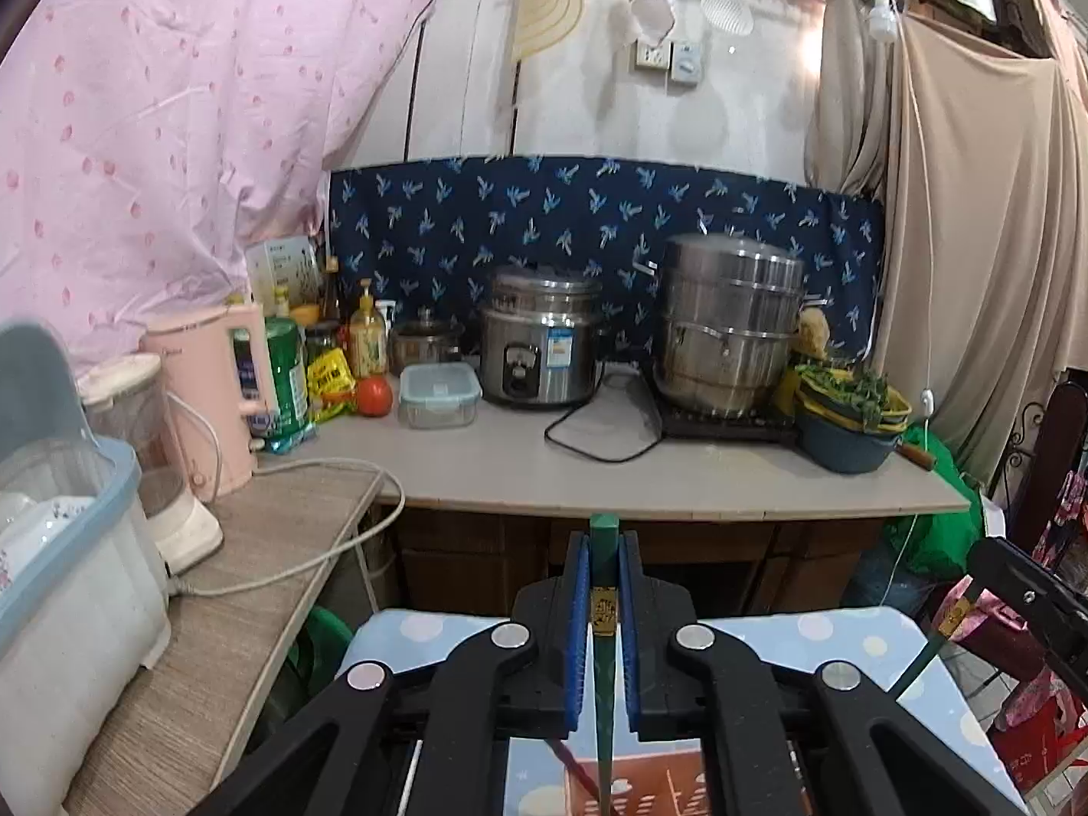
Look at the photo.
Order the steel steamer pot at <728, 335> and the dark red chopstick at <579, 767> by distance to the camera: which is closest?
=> That would be the dark red chopstick.
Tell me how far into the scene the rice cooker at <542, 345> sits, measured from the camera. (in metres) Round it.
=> That's 0.85 metres.
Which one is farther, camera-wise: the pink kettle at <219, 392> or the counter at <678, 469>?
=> Farther: the counter
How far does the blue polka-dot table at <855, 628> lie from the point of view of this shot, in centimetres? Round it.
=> Somewhere near 48 centimetres.
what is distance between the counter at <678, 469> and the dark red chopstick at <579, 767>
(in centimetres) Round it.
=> Approximately 58 centimetres.
